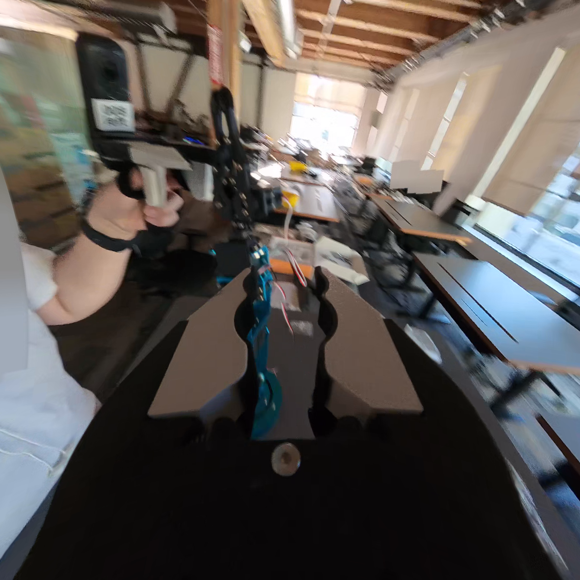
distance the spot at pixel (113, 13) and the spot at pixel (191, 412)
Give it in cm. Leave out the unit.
695
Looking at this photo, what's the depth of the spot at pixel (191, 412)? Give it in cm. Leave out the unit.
6
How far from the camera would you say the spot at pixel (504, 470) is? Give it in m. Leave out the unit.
0.05
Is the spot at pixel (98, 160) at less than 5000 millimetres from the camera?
yes
